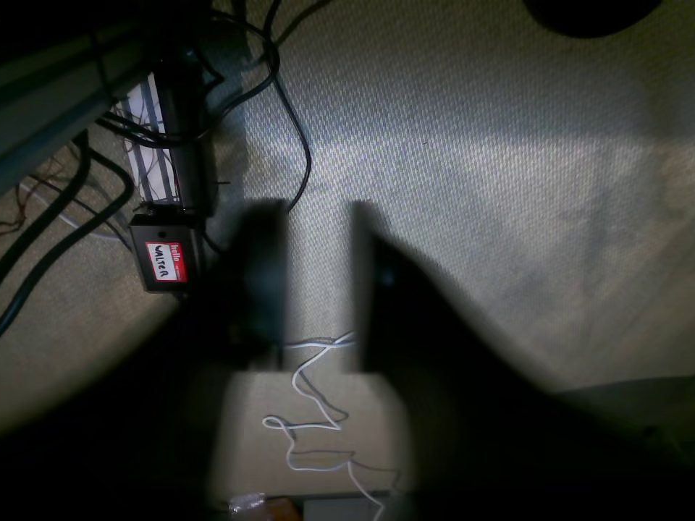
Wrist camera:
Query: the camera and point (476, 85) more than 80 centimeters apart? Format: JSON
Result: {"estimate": false}
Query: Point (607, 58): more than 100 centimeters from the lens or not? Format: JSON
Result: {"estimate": false}
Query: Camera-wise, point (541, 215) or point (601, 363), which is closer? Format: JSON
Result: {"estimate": "point (541, 215)"}
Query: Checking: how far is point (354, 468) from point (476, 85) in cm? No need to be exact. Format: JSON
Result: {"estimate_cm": 120}
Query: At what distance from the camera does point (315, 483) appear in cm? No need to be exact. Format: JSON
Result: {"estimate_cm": 135}
